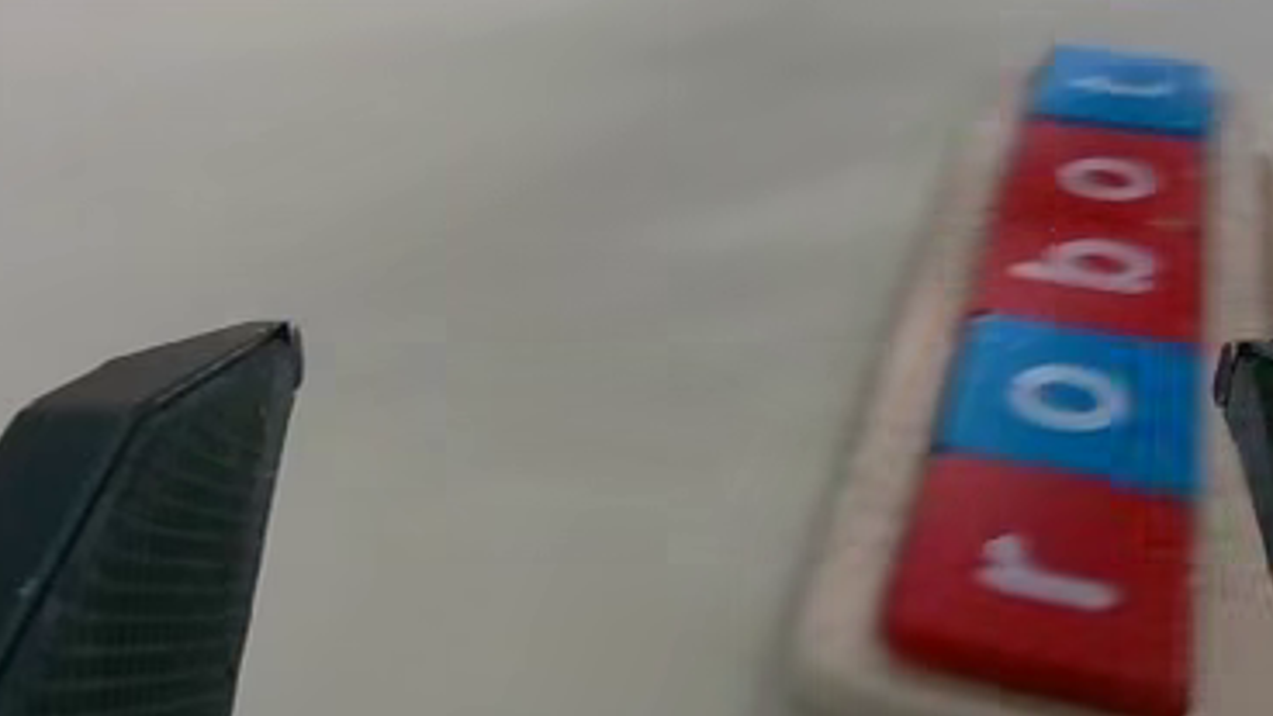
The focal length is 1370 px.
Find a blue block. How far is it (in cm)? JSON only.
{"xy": [1063, 399], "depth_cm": 17.1}
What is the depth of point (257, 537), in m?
0.092
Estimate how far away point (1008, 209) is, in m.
0.210
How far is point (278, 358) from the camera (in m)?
0.096
